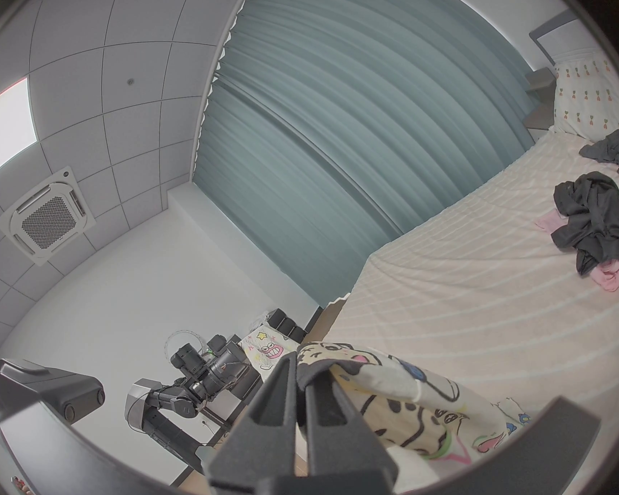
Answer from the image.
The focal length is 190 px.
[request] Checking: how far is the spot at <411, 199> from my camera right now?
A: 2.0 m
B: 1.4 m
C: 1.0 m
[reply] B
[request] Let me know the depth of the spot at <225, 184>.
A: 3.4 m
B: 2.3 m
C: 1.5 m
D: 1.0 m
[reply] B
[request] Depth estimate for the spot at <262, 251>, please.
A: 2.7 m
B: 1.8 m
[reply] A
